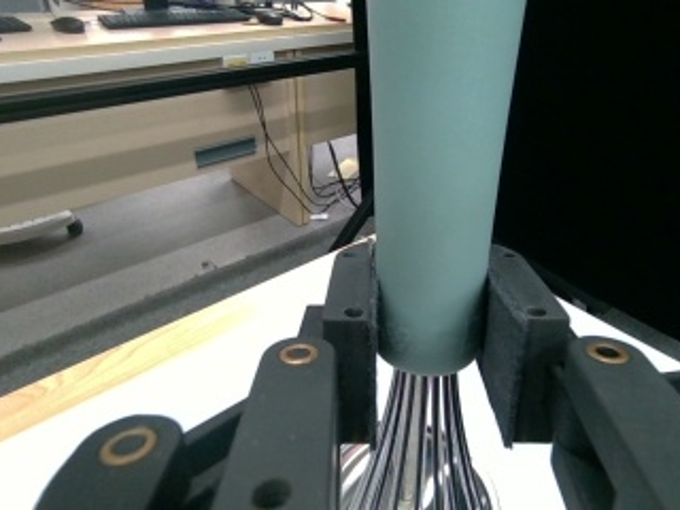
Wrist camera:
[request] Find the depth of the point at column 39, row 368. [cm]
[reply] 128
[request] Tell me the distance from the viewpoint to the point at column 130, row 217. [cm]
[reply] 193
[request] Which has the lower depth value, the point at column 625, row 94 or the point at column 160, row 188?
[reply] point at column 625, row 94
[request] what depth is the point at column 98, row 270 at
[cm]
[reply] 163
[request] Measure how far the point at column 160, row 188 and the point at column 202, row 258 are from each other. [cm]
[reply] 64
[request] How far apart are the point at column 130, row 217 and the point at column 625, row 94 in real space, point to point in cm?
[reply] 177
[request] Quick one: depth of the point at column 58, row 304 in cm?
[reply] 149
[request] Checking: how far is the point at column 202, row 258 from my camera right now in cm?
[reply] 169
